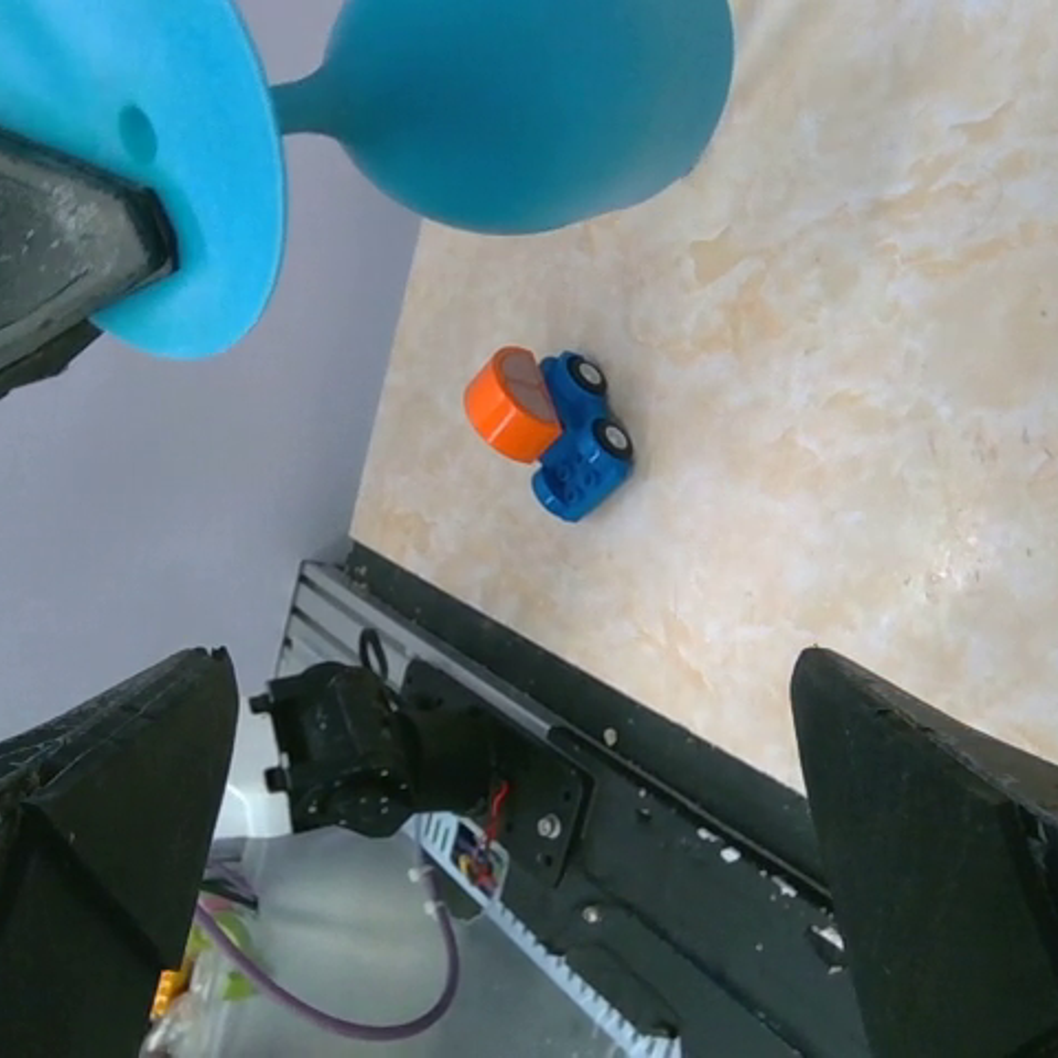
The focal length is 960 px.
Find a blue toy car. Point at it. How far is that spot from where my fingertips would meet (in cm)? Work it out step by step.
Where the fingertips would meet: at (506, 667), depth ≈ 14.9 cm
Blue toy car: at (541, 413), depth ≈ 53.2 cm
Forward = object depth - fingertip depth = 53.2 - 14.9 = 38.3 cm
Right of the fingertips ≈ 0.9 cm
Down from the fingertips ≈ -8.9 cm
Total distance = sqrt(forward^2 + right^2 + down^2) = sqrt(38.3^2 + 0.9^2 + (-8.9)^2) = 39.3 cm
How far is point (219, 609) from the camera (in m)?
0.811
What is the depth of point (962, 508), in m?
0.394
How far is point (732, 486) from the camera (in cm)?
48.8
